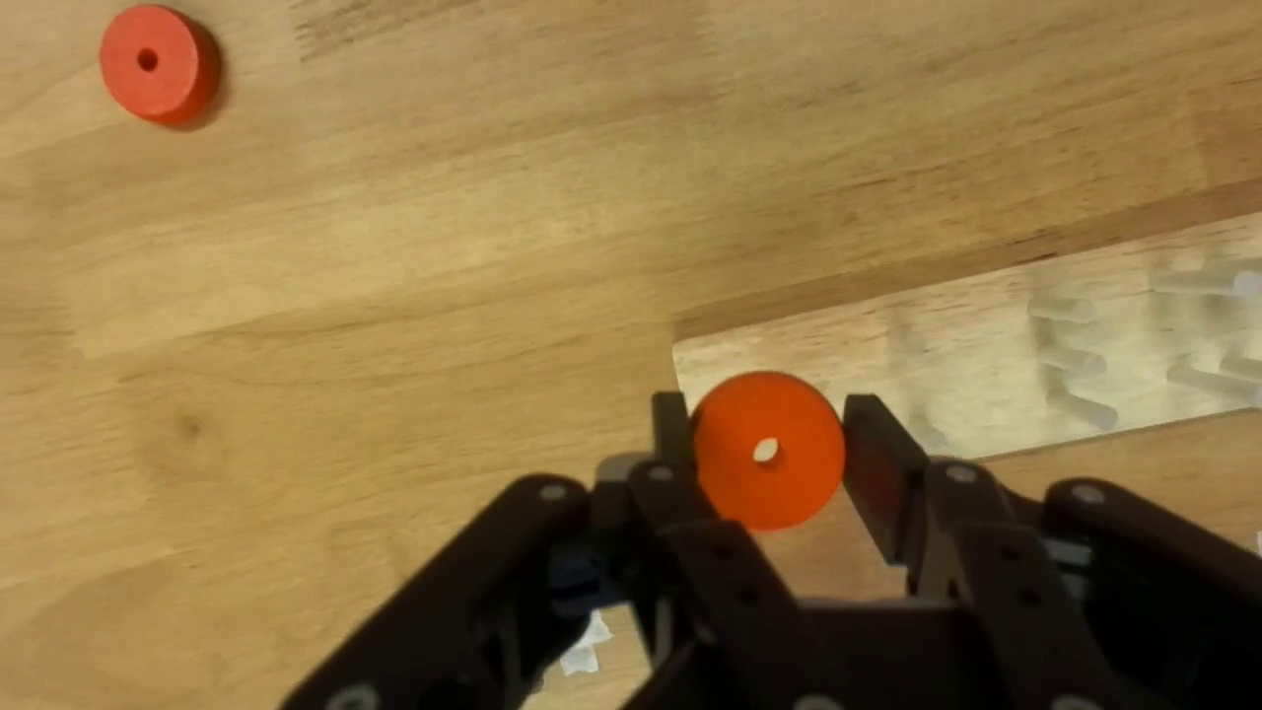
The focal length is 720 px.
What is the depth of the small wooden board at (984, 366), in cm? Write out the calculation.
Real size ≈ 5.4 cm
Endpoints: (965, 278), (1004, 454)
Size in pixels = √((1004 − 965)² + (454 − 278)²) = 180 px
Distance from the camera = focal length × real size / size in pixels = 720 × 5.4 / 180 = 21.6 cm
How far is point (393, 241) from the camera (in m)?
0.243
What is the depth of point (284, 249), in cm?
24.8
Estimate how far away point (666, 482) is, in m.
0.123
